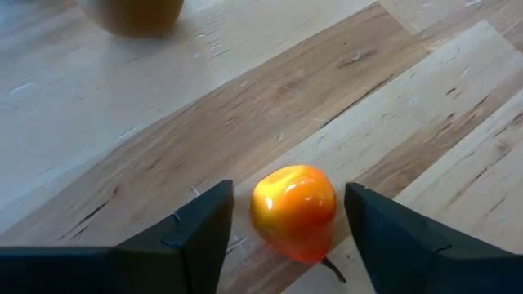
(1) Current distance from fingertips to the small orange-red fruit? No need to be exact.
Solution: 19 millimeters
